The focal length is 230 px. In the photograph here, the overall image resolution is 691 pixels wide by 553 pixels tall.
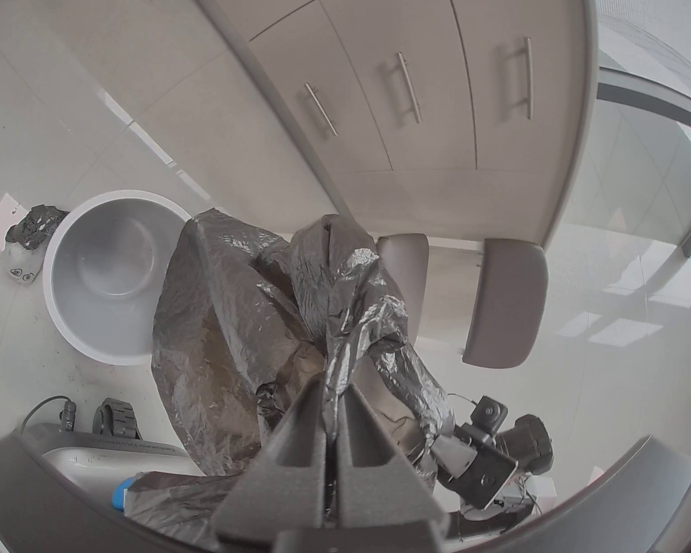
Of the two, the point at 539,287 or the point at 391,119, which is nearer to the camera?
the point at 391,119

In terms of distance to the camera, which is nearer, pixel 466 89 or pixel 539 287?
pixel 466 89

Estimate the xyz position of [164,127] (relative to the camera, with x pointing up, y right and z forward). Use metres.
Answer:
(0.326, -0.398, 0.358)

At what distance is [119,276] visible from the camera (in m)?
0.355

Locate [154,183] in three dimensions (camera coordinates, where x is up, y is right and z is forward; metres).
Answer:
(0.197, -0.415, 0.380)

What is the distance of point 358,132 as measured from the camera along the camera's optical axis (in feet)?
1.728

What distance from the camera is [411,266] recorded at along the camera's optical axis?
19.22 inches

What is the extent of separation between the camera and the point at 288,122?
0.630 meters

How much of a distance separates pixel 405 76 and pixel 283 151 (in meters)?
0.461

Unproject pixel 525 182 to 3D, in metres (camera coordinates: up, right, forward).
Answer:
(0.213, 0.431, 0.445)

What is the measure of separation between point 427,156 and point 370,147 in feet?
0.491

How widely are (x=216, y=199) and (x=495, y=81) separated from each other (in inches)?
26.33

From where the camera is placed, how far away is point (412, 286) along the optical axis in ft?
1.741

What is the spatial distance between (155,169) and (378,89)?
0.516m

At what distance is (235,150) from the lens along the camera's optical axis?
52.7cm

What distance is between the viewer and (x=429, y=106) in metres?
0.394

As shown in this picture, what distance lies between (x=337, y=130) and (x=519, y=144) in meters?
0.437

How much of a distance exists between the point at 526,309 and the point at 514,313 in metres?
0.038

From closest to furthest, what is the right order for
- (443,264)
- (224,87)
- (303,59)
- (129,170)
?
(129,170), (303,59), (224,87), (443,264)

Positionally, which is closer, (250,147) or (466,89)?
(466,89)

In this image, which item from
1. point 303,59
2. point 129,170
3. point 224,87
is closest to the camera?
point 129,170

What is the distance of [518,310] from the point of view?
0.571m

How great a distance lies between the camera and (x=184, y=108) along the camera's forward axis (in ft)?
1.242
